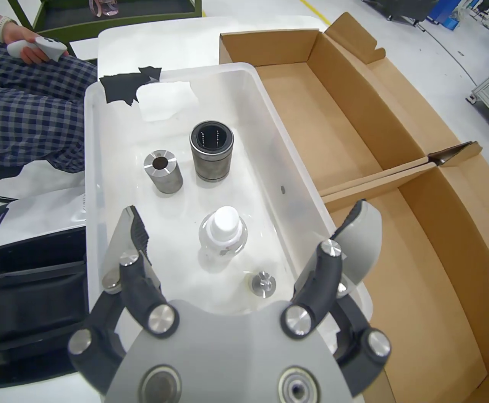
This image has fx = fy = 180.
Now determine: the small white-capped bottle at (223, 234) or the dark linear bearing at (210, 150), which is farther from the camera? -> The dark linear bearing sits farther back.
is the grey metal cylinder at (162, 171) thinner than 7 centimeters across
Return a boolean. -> True
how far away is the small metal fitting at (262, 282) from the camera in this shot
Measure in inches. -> Looks like 8.6 inches.
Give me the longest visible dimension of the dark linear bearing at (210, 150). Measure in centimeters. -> Probably 8.0 centimeters.
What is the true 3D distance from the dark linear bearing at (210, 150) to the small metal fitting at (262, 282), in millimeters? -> 168 millimeters
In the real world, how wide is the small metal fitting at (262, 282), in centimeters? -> Probably around 3.2 centimeters.
